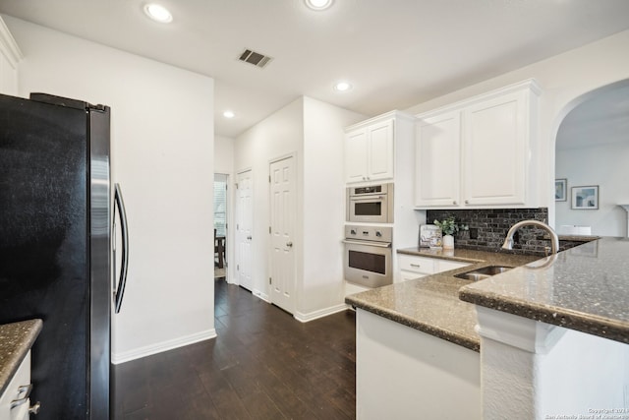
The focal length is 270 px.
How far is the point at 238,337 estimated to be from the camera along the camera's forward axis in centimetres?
274

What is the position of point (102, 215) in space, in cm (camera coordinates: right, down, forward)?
(-85, 2, 107)

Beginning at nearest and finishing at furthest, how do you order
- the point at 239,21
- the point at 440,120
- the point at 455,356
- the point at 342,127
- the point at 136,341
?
the point at 455,356 < the point at 239,21 < the point at 136,341 < the point at 440,120 < the point at 342,127

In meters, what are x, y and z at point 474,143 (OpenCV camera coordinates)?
(1.57, -0.66, 2.65)

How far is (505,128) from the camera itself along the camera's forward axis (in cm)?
245

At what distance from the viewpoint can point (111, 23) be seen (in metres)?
1.98

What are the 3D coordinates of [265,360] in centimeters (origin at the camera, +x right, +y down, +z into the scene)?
(-42, 130, 233)

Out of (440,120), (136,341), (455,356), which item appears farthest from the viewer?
(440,120)

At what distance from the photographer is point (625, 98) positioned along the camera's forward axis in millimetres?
3248

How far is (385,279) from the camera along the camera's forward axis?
301cm

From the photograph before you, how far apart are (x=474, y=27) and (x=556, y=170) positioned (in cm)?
558

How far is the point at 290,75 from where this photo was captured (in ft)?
8.98

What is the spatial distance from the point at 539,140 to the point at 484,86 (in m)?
0.83

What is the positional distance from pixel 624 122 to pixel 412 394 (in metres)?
5.60

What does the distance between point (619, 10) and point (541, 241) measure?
180cm

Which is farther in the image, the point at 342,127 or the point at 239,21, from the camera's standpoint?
the point at 342,127

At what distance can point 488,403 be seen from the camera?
610 millimetres

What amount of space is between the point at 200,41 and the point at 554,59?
3070mm

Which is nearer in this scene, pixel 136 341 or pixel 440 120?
pixel 136 341

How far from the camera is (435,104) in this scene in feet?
10.7

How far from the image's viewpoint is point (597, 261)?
93 cm

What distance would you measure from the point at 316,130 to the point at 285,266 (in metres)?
1.77

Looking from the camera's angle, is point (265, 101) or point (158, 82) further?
point (265, 101)
